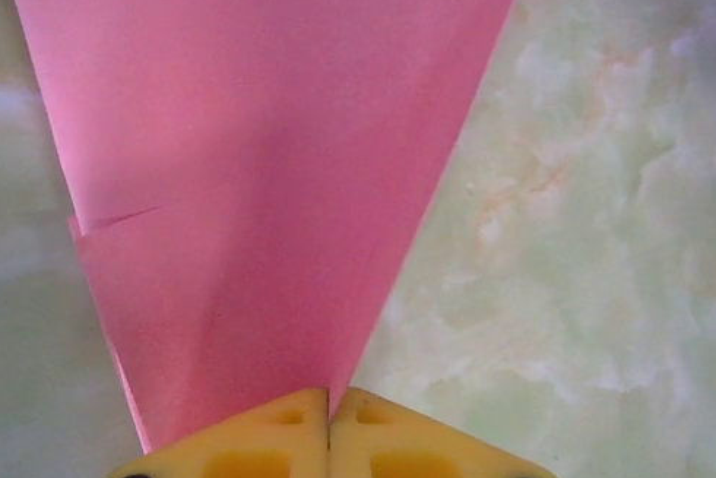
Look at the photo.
1. Check whether the end effector's approach axis comes within 2 centimeters of the paper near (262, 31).
Nope
2. Would the paper remain out ahead of the end effector after it moves 8 centimeters forward?
Nope
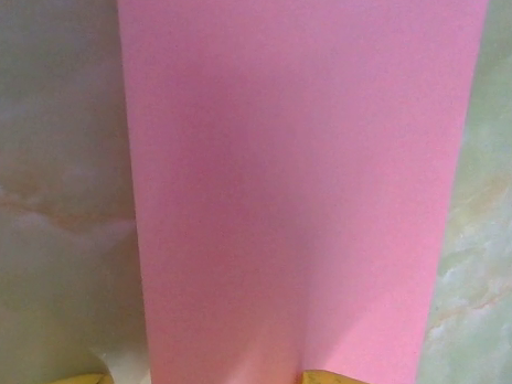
3. Would the pink paper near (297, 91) remain out ahead of the end effector after it moves 0.7 centimeters forward?
Yep
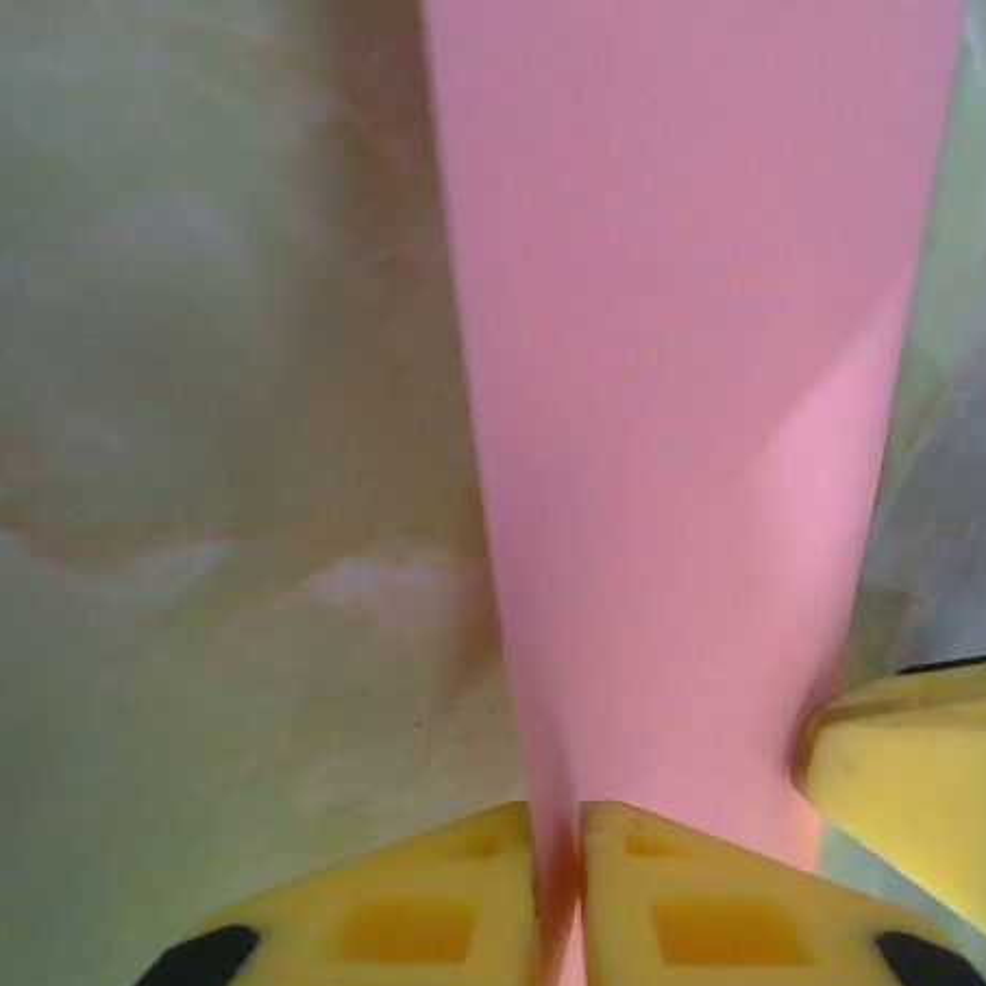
4. Would the pink paper sheet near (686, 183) remain out ahead of the end effector after it moves 2 centimeters forward?
Yep
